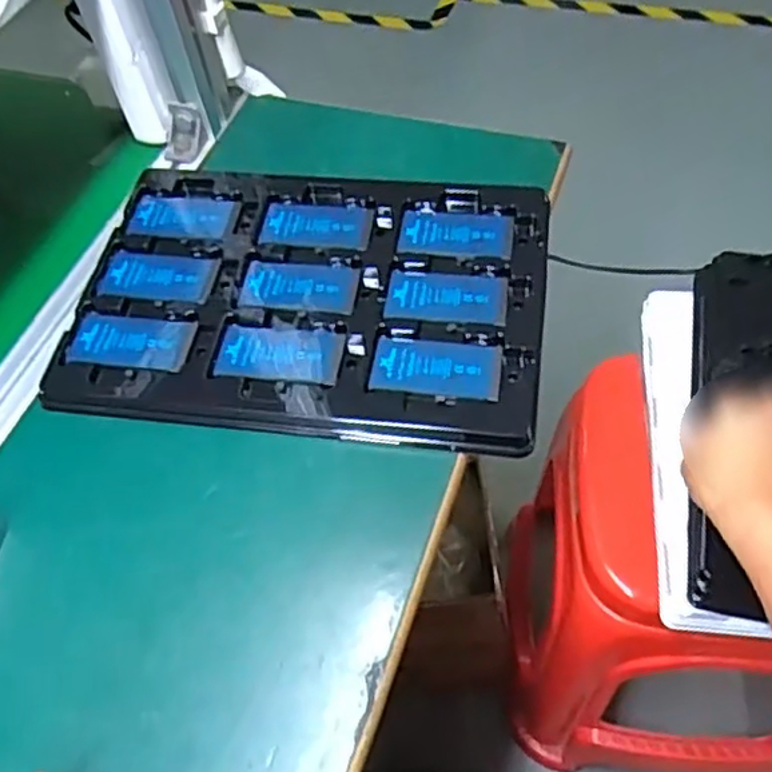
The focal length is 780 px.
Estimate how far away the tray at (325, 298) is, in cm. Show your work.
Edge pixels: (84, 288), (544, 334)
Real size ≈ 33.7 cm
Size in the image = sqrt((544 - 84)^2 + (334 - 288)^2) = 462 px
Distance from the camera = focal length * real size / size in the image = 780 * 33.7 / 462 = 56.9 cm
